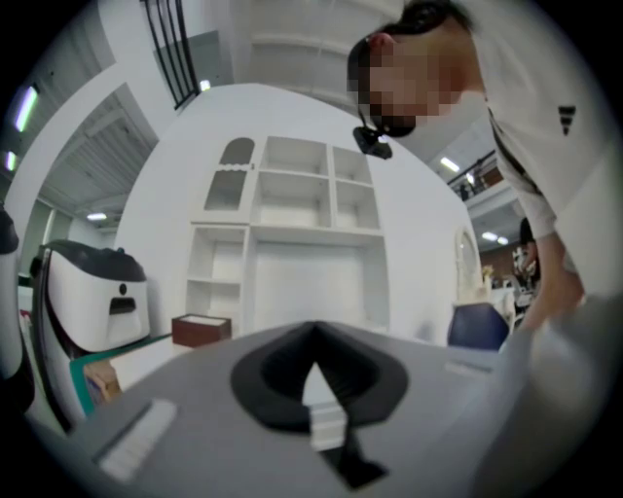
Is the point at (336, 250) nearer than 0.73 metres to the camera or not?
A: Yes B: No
B
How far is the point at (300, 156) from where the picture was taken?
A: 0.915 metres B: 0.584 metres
A
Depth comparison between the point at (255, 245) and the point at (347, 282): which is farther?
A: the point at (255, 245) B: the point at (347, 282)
B
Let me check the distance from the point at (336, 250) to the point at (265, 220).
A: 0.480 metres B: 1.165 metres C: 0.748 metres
A
